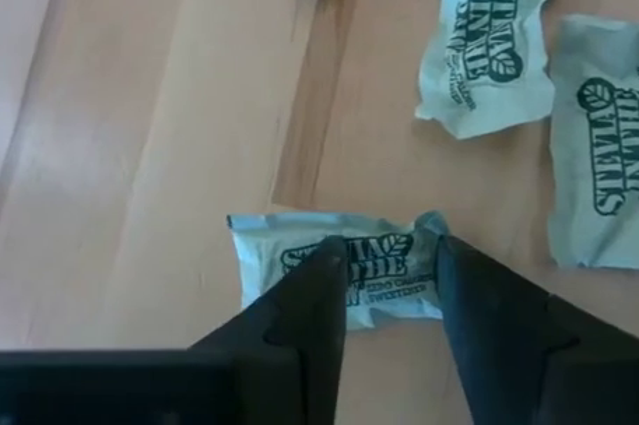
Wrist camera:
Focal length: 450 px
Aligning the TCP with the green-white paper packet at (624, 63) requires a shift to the right.
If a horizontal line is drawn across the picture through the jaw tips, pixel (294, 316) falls below it.
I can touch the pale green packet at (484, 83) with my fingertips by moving 20 millimetres right, 40 millimetres up and 10 millimetres forward.
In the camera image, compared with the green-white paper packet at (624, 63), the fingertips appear lower.
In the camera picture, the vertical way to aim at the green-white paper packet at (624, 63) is up.
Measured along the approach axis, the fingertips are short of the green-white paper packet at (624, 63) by 9 millimetres.
